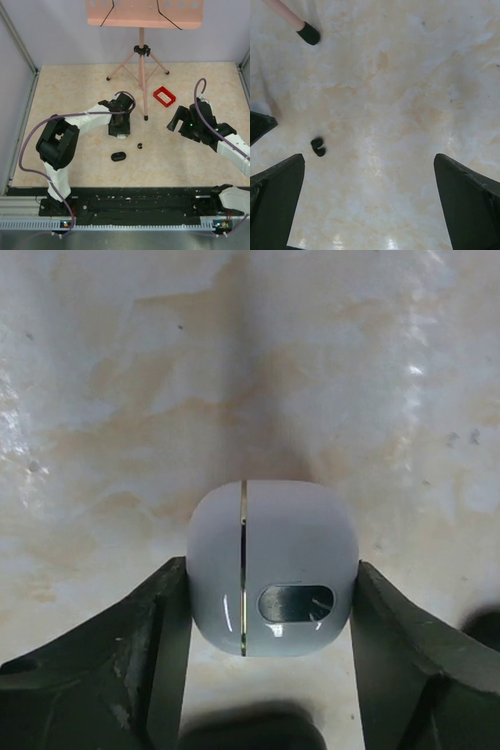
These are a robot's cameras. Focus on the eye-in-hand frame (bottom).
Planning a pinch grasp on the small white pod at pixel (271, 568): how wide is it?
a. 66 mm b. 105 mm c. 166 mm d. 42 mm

d. 42 mm

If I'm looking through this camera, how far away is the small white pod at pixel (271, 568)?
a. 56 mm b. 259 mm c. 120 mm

c. 120 mm

